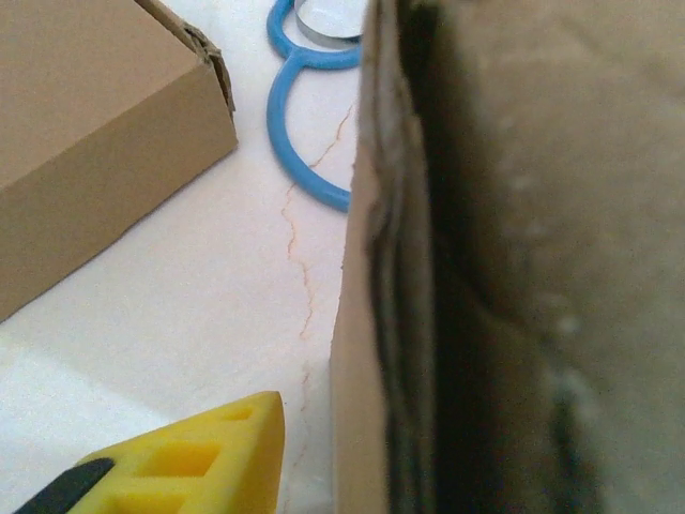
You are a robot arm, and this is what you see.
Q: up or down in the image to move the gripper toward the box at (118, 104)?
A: Up
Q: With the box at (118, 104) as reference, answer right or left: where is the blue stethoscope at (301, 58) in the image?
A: Right
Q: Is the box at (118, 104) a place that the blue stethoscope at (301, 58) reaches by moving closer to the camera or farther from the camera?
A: Closer
